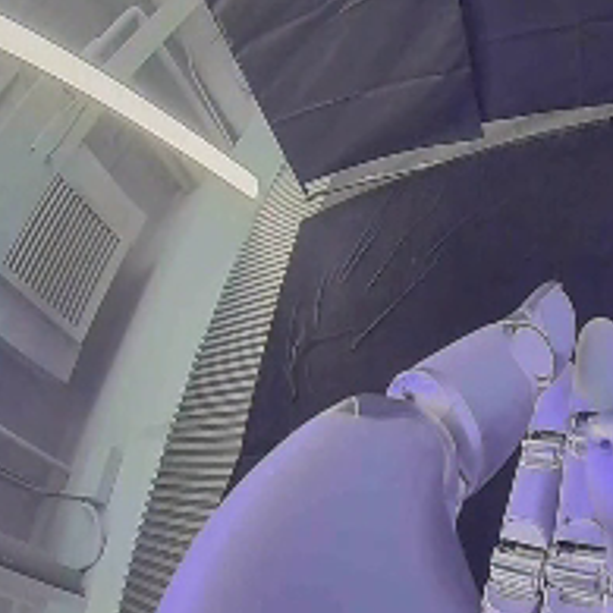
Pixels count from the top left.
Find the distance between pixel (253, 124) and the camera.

about 272.5 centimeters

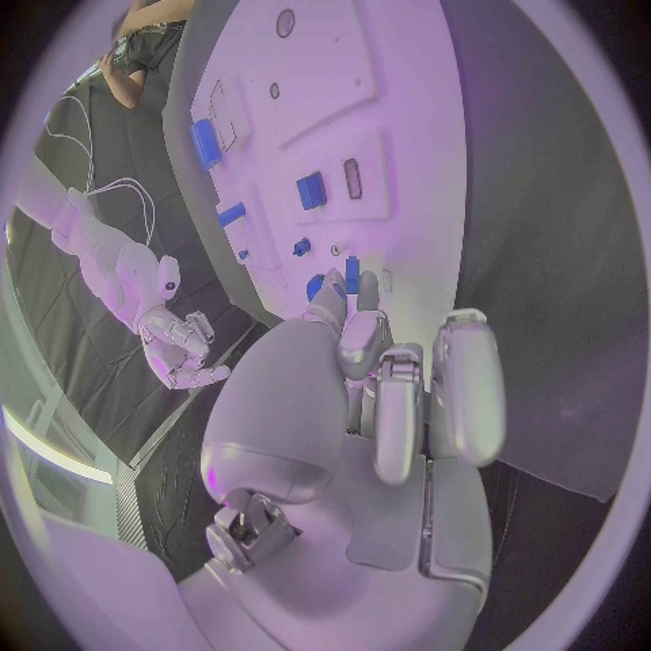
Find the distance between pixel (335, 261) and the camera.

about 18.8 centimeters

